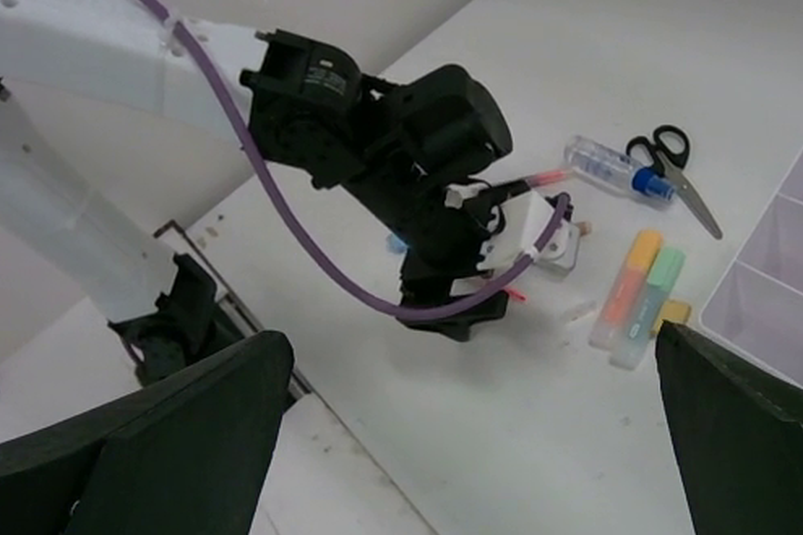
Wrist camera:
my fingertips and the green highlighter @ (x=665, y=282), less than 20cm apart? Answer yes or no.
no
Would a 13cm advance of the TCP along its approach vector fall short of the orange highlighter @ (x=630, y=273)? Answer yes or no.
yes
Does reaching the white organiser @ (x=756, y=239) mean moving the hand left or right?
Right, judging by the image.
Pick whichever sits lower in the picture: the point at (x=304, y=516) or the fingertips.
The point at (x=304, y=516) is lower in the picture.
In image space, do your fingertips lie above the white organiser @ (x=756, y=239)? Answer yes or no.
No.
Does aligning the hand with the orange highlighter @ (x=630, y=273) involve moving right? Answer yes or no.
yes
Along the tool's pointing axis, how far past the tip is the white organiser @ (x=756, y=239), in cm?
Around 21.8cm forward.
